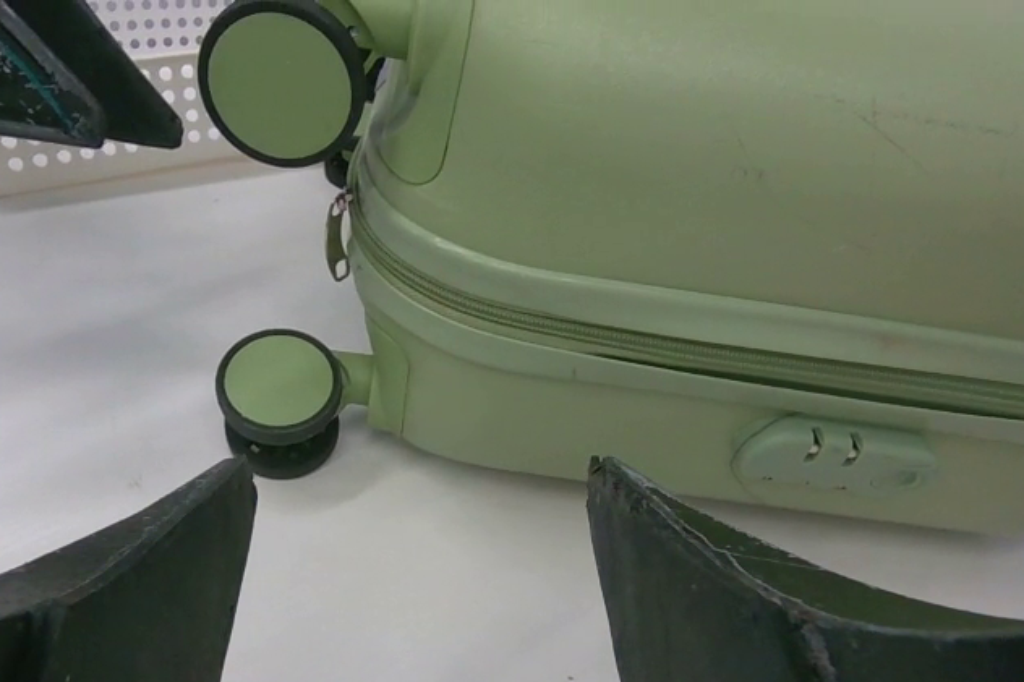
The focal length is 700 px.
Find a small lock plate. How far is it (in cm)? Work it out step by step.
Location: (817, 454)
Endpoints: (741, 446), (936, 468)
Size in pixels = sqrt((936 - 741)^2 + (468 - 446)^2) = 196 px
Physical size: about 7.7 cm
Depth = focal length * physical size / size in pixels = 700 * 7.7 / 196 = 27.5 cm
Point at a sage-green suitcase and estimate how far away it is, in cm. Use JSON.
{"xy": [731, 260], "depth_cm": 23.2}
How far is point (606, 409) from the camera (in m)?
0.285
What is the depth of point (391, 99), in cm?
25.1
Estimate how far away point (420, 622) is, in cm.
28.8
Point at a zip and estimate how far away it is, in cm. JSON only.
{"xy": [866, 381], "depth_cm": 25.8}
